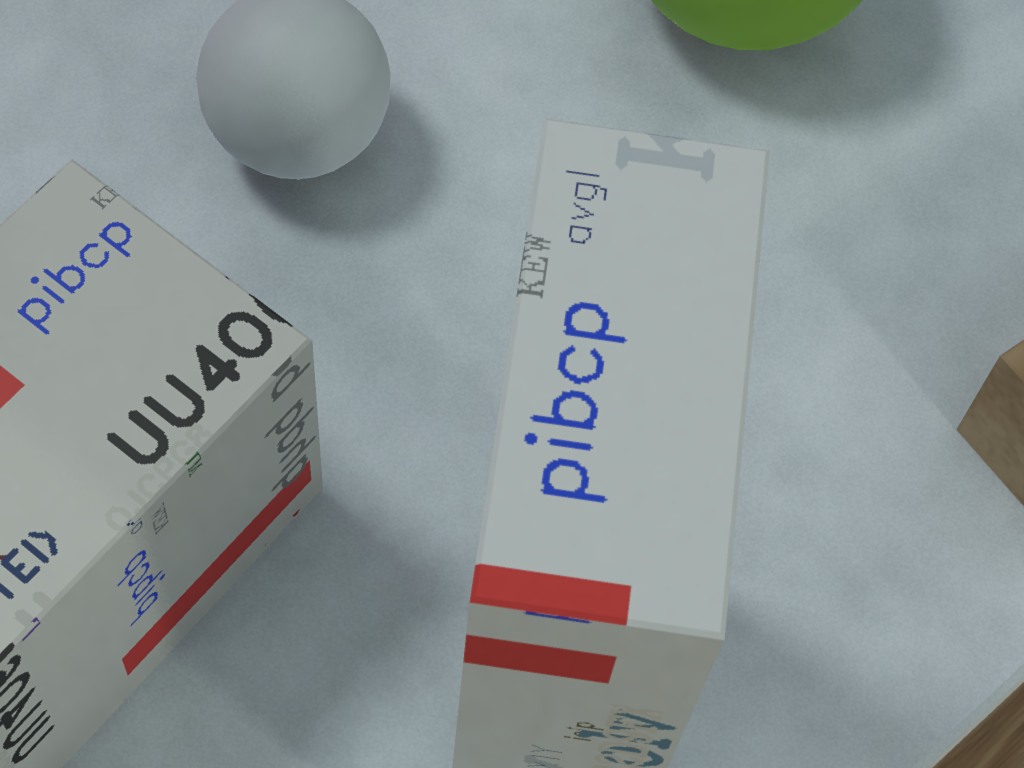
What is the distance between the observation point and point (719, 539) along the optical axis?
29.6 cm

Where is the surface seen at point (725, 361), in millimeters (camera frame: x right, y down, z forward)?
(32, -3, 309)

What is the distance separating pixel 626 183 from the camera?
0.322 m

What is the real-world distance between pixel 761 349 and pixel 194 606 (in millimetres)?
154

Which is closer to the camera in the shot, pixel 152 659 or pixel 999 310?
pixel 152 659

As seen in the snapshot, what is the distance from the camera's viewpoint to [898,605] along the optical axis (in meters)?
0.479

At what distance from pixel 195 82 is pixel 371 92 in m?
0.063

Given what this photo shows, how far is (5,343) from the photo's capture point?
410 mm

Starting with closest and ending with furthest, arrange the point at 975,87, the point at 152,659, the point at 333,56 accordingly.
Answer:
the point at 152,659, the point at 333,56, the point at 975,87

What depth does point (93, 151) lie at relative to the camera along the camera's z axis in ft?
1.712

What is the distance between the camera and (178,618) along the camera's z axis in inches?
17.85

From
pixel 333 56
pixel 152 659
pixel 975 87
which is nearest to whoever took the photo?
pixel 152 659

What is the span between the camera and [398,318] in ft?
1.658

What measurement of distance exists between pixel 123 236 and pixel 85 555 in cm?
7.1

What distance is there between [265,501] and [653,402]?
16.8cm

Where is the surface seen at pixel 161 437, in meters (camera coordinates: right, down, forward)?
(-0.069, 0.011, 0.403)

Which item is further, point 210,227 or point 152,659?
point 210,227

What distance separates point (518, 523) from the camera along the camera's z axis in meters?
0.296

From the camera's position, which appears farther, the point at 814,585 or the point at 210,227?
the point at 210,227

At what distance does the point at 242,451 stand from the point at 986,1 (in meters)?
0.260

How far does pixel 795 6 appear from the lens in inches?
19.93

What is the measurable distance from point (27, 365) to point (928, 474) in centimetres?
21.7

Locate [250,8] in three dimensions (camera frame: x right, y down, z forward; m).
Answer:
(-0.063, -0.090, 0.489)
